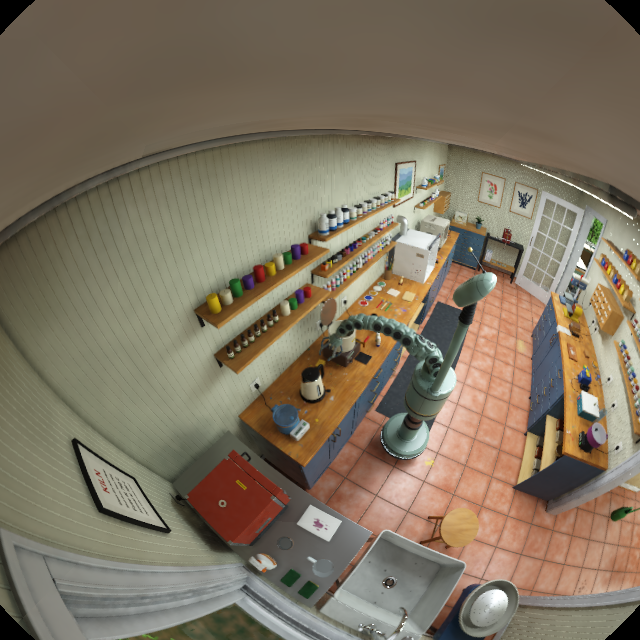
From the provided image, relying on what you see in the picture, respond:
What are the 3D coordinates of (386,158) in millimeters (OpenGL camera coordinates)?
(621, 1507, -2031)

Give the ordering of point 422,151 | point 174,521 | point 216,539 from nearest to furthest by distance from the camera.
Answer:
point 174,521 < point 216,539 < point 422,151

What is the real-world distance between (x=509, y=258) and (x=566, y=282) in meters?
1.412

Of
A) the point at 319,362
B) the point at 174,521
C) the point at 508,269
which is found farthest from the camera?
the point at 508,269

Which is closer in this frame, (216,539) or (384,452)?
(216,539)

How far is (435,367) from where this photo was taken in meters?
1.381

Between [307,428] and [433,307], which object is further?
[433,307]

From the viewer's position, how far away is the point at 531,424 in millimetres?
1936

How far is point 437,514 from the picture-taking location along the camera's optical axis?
5.352 feet

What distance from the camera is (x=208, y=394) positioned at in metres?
1.332

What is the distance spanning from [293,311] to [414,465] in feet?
5.974

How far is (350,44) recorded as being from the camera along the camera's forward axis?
0.237 ft

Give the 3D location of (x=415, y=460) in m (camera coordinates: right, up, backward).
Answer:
(0.899, -1.322, -2.069)

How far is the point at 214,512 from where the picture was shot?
0.852 m

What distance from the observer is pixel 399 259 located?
108.87 inches

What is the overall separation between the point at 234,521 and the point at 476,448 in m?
2.339

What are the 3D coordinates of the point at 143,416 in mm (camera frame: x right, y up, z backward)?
(-854, -467, -986)

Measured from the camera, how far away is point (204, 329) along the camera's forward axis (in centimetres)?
117.1

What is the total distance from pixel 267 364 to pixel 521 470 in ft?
8.566

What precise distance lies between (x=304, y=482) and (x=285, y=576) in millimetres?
952

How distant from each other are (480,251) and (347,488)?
473.1 cm

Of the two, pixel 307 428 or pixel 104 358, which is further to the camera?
pixel 307 428

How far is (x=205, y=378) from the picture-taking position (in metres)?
1.277
